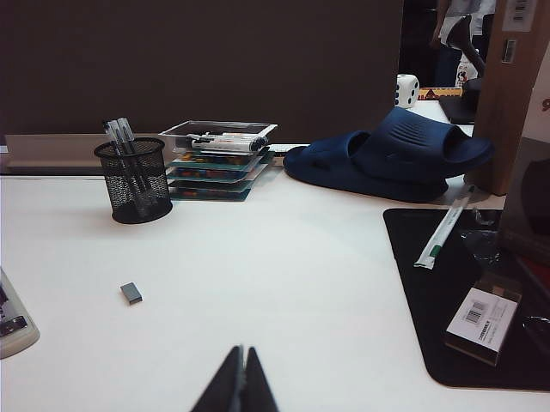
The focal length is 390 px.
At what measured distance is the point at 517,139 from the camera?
523mm

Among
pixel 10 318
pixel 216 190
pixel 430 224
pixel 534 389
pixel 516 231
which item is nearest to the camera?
pixel 534 389

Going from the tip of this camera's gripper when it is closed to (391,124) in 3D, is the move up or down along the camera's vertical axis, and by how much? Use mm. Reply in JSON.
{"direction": "up", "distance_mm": 150}

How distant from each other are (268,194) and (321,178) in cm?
8.9

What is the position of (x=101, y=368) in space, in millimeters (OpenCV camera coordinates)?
(-142, 131, 313)

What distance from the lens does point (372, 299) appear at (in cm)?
37.6

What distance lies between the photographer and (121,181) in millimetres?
521

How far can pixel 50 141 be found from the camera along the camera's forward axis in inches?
31.21

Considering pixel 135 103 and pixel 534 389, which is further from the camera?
pixel 135 103

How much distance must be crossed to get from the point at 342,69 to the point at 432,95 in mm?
644

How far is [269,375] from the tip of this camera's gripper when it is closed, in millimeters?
224

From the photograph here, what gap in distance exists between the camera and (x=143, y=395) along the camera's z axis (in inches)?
11.39

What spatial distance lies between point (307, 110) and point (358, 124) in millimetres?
102

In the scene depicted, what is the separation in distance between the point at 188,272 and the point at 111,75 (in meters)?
0.518

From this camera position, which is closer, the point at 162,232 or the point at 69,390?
the point at 69,390

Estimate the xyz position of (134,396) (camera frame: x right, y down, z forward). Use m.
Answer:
(-0.107, 0.141, 0.289)

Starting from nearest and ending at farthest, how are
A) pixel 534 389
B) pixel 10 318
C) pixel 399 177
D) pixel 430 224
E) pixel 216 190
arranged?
pixel 534 389 < pixel 10 318 < pixel 430 224 < pixel 399 177 < pixel 216 190

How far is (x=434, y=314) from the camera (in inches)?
13.69

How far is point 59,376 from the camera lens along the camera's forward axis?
30.8cm

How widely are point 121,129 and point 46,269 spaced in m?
0.218

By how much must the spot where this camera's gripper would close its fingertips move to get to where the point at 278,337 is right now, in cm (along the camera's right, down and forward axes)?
(0.8, 7.7, 23.9)

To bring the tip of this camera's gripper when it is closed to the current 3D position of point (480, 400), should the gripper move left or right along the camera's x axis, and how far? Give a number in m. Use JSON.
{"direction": "right", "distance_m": 0.149}

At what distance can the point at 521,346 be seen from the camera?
309mm

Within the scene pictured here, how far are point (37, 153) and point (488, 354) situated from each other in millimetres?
862

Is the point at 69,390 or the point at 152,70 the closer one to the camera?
the point at 69,390

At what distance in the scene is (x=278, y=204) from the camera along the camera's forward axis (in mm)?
578

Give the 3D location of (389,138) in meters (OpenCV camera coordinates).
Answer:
(0.153, -0.093, 0.547)
